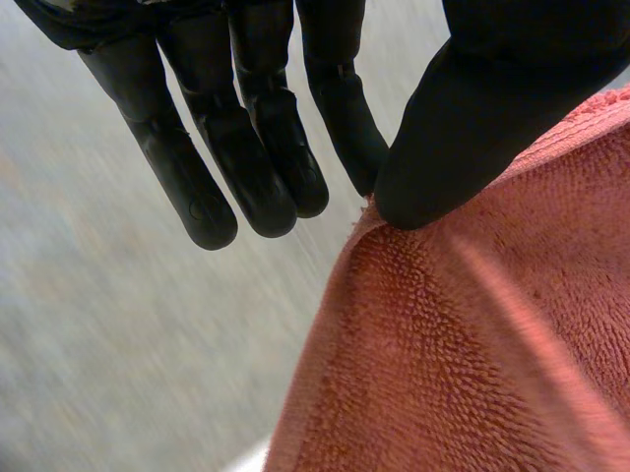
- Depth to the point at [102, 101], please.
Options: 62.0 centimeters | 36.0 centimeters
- 62.0 centimeters
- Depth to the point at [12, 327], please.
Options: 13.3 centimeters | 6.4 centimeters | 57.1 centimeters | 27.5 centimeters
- 57.1 centimeters
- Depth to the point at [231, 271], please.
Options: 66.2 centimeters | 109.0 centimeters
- 66.2 centimeters
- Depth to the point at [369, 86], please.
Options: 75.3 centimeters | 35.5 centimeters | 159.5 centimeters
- 75.3 centimeters
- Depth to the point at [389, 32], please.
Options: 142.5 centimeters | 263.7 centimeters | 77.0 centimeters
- 77.0 centimeters
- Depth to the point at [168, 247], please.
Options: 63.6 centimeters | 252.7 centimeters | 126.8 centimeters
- 63.6 centimeters
